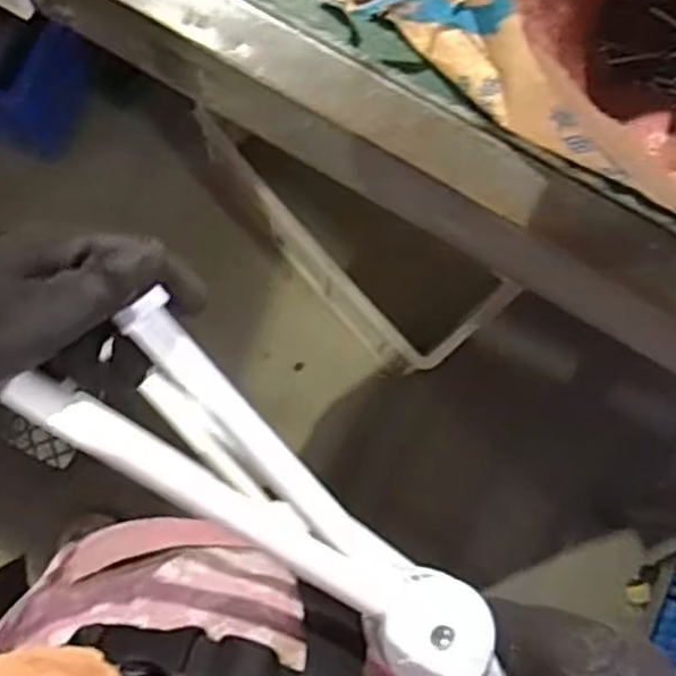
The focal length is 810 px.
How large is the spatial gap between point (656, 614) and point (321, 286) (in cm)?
72.7

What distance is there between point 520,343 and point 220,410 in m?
1.08

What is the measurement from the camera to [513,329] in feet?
4.53

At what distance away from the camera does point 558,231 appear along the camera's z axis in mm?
546

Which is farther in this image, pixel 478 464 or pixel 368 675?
pixel 478 464

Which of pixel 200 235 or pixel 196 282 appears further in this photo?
pixel 200 235

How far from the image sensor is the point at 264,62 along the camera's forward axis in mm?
567

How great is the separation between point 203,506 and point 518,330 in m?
1.08

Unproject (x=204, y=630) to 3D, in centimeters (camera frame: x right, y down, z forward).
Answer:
(-5.9, 12.9, 36.4)

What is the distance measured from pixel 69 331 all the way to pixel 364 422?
1084mm

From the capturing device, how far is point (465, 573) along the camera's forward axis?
4.615 feet

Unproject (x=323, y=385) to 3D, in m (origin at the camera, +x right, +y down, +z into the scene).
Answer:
(-0.026, 0.081, 1.425)

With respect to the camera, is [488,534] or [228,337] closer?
[488,534]

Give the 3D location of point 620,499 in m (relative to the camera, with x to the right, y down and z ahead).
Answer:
(0.468, 0.267, 1.408)

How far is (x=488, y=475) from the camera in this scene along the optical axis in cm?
142.3

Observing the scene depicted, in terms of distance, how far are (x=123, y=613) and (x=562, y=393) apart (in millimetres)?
1121

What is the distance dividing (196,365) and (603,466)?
1168mm

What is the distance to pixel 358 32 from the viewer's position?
56.6cm

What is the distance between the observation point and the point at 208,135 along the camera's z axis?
139.1 centimetres

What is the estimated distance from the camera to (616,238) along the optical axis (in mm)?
545

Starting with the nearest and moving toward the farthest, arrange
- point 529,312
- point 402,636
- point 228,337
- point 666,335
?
point 402,636 → point 666,335 → point 529,312 → point 228,337

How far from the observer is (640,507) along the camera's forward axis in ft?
4.59

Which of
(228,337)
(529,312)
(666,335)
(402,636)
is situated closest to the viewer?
(402,636)
